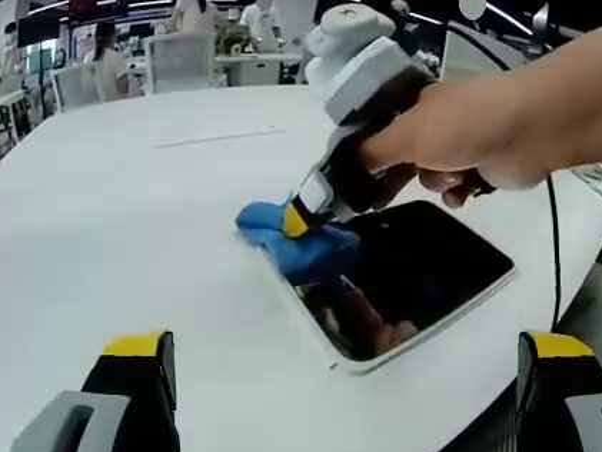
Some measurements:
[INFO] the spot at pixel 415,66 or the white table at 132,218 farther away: white table at 132,218
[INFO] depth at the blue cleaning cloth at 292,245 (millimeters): 269
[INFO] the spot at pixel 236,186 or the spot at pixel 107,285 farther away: spot at pixel 236,186
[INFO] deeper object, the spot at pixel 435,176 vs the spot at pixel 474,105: spot at pixel 435,176
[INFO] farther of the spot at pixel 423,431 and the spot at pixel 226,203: spot at pixel 226,203
